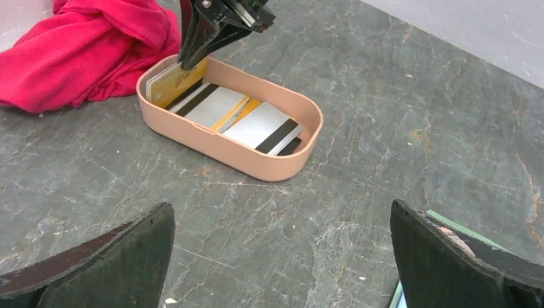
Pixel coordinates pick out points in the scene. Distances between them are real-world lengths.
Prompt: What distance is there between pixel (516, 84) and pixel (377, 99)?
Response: 25.1 cm

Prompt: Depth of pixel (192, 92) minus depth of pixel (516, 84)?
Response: -13.0 cm

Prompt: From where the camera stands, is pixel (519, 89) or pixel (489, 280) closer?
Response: Pixel (489, 280)

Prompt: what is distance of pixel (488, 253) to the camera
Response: 8.9 cm

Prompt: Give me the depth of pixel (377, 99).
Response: 48.7 cm

